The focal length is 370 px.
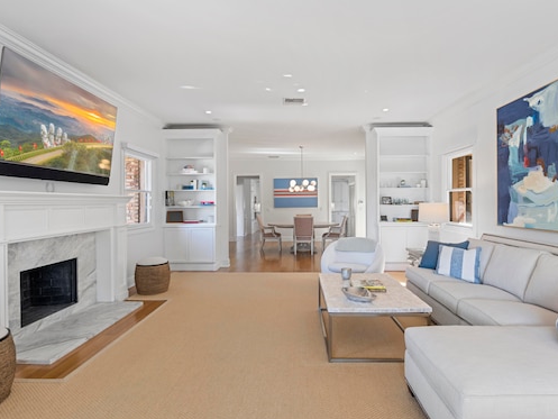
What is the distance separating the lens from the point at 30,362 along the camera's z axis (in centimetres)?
286

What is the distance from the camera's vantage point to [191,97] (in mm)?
4834

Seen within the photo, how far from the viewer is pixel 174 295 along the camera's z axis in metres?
4.82

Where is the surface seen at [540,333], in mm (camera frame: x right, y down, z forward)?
(1516, 715, 2071)

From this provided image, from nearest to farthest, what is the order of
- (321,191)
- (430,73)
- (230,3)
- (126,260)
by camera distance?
(230,3) < (430,73) < (126,260) < (321,191)

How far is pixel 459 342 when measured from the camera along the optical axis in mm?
1938

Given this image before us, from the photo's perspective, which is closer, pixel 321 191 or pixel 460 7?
pixel 460 7

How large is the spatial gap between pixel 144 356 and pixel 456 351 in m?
2.31

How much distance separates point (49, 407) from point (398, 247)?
5.36 metres

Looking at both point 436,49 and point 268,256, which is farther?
point 268,256

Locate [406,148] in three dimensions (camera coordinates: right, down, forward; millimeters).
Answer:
(2341, -1109, 6561)

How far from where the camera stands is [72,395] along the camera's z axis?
2380mm

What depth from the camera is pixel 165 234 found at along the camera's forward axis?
6.46 metres

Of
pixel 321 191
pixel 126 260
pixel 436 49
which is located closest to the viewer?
pixel 436 49

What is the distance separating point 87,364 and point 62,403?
56cm

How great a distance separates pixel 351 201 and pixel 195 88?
849 cm

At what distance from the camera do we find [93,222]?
158 inches

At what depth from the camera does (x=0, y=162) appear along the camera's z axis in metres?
2.88

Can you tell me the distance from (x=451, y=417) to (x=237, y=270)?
5.16m

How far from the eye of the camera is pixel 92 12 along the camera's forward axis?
8.85 feet

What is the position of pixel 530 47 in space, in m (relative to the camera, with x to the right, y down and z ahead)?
(2.28, -1.46, 3.19)

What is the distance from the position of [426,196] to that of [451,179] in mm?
802

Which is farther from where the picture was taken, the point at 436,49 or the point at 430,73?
the point at 430,73
